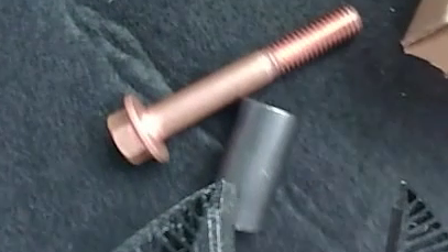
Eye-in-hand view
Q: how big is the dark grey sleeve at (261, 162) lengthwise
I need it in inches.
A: 1.2 in
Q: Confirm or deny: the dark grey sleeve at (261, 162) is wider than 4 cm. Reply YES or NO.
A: NO
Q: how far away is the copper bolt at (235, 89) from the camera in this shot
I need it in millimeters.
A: 136 mm
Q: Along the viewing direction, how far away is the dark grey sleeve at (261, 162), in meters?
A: 0.130 m
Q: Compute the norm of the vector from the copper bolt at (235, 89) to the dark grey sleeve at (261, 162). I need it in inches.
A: 0.9 in
